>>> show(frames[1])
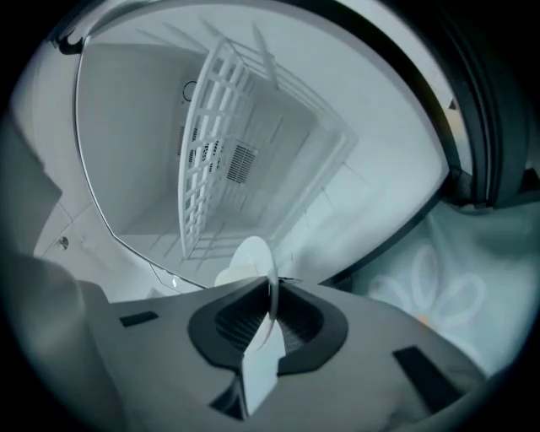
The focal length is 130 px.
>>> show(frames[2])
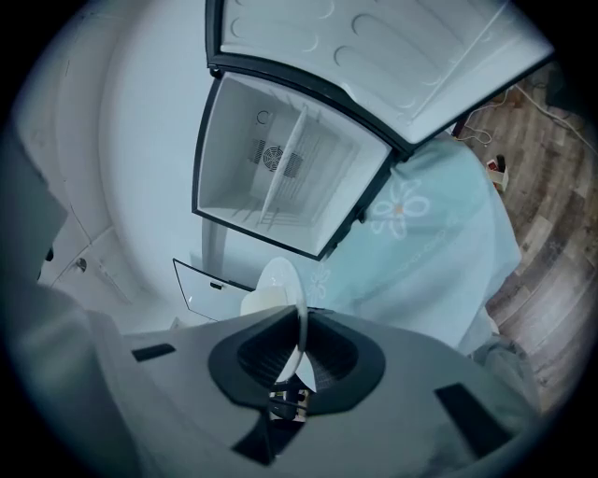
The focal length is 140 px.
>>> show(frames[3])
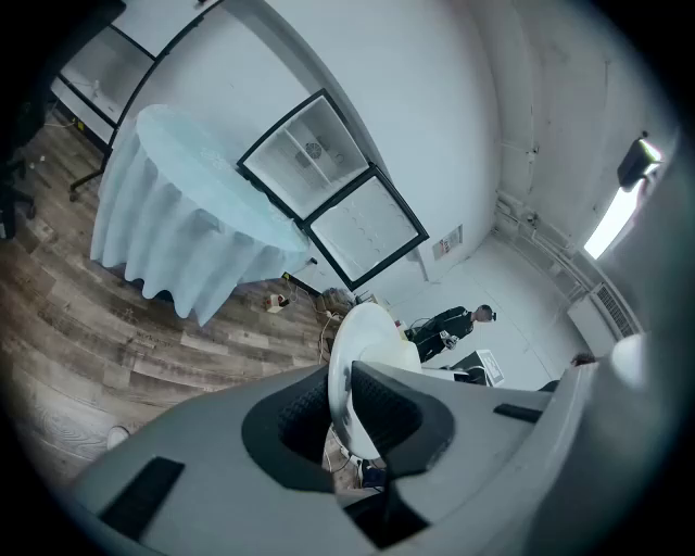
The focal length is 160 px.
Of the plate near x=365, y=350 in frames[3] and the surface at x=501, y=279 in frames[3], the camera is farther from the surface at x=501, y=279 in frames[3].
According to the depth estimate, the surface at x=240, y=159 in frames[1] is 27.1 cm from the camera.
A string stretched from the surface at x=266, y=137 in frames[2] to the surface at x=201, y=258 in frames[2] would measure 125.9 cm.
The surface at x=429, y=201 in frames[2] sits 18.8 cm from the camera.
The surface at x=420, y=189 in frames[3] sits 137.5 cm from the camera.
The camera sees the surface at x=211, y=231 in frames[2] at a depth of 115.3 cm.
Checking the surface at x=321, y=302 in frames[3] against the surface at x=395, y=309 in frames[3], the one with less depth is the surface at x=321, y=302 in frames[3].
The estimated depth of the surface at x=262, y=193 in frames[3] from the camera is 63.0 cm.
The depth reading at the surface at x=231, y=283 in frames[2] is 115.4 cm.
